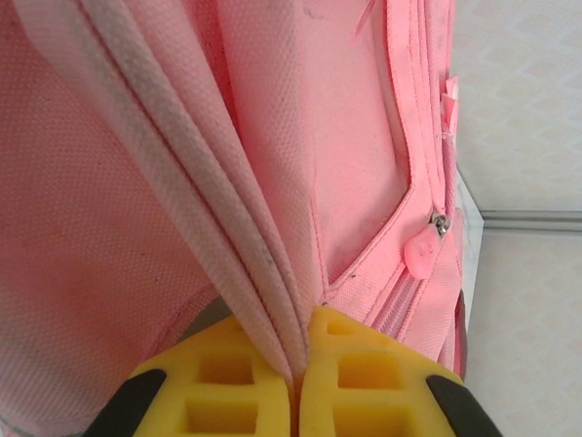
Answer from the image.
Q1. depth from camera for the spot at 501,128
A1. Approximately 49.8 centimetres.

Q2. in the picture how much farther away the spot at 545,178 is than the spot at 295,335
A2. Approximately 50.1 centimetres.

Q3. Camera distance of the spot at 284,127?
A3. Approximately 7.8 centimetres.

